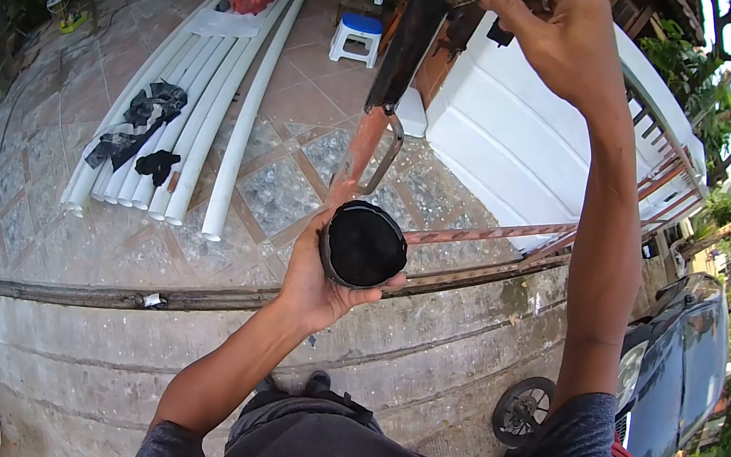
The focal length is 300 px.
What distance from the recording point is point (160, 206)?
1.018 m

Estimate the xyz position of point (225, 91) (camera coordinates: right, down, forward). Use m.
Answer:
(-0.751, -0.757, 1.360)

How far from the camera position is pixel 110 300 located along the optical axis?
1062 millimetres

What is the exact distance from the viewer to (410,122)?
66.63 inches

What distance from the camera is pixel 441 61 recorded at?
1.507 metres

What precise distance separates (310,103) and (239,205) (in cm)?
74.0

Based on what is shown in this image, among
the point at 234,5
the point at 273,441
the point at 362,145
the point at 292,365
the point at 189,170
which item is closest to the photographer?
the point at 273,441

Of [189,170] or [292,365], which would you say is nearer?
[189,170]

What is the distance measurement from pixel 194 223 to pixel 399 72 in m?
1.281

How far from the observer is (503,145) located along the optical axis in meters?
1.398

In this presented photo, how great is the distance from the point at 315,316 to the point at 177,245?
1.243 meters

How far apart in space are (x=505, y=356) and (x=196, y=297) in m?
1.793

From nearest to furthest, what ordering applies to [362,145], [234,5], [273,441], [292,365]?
[273,441] < [362,145] < [292,365] < [234,5]

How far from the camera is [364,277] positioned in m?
0.276

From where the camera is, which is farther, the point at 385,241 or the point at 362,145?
the point at 362,145

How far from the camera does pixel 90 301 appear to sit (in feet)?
3.343

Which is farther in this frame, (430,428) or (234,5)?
(234,5)

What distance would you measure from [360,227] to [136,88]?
159.7 centimetres

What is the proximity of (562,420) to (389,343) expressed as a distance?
4.291ft

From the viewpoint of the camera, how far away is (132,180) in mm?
1019

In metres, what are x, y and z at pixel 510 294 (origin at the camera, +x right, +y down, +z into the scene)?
(0.942, 0.421, 1.722)

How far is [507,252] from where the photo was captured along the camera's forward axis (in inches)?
70.35

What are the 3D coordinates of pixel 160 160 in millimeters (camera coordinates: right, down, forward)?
(-885, -300, 1041)
